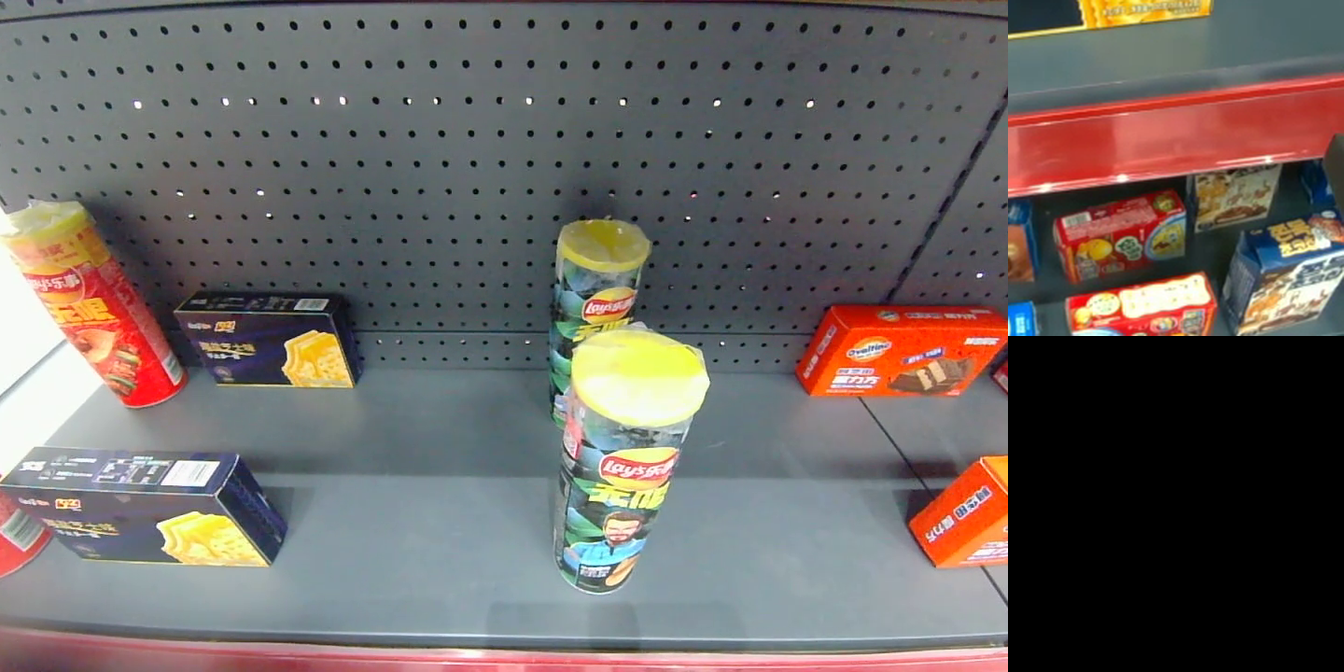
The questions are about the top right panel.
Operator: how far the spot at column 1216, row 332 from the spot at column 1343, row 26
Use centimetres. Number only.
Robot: 36.8
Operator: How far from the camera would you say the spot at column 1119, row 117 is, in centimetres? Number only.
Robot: 21.8
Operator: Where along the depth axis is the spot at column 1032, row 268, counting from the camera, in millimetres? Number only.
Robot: 544
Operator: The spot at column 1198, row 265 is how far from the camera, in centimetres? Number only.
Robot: 58.2
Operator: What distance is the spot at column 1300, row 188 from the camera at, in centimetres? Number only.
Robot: 66.8
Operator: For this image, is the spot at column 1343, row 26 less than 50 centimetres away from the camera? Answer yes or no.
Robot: Yes
